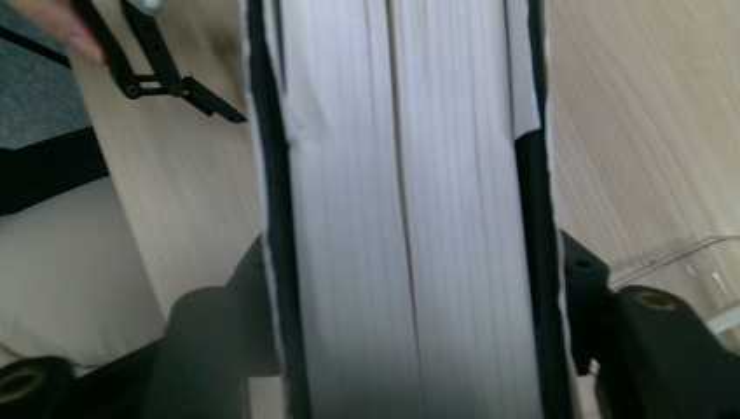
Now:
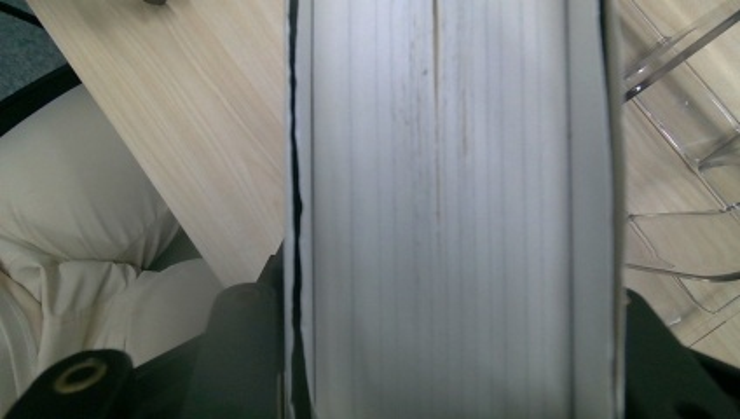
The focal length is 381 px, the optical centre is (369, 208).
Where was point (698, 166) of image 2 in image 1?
out of view
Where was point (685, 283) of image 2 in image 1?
out of view
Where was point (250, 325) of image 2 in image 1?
on the gripper
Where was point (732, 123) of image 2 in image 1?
out of view
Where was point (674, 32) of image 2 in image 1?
out of view
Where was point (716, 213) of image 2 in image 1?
out of view
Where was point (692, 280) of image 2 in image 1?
out of view
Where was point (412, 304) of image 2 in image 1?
out of view
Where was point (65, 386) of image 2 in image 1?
on the gripper
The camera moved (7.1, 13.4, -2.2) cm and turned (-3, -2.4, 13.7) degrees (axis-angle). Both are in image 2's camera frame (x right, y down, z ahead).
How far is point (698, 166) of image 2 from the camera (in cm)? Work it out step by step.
Same point in image 1: out of view, so can't triangulate
Estimated depth: about 25.8 cm
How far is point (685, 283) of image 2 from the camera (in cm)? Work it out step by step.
Same point in image 1: out of view, so can't triangulate
Estimated depth: about 25.6 cm
